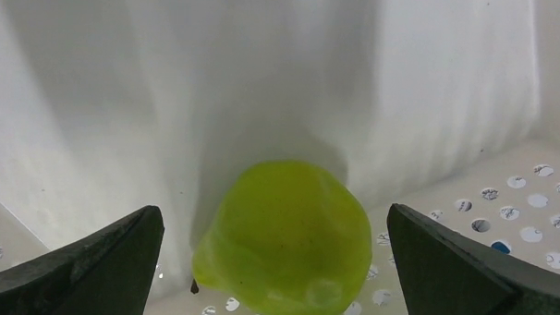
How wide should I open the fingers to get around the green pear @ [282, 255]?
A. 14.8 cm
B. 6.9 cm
B
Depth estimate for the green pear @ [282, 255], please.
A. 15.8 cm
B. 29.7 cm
A
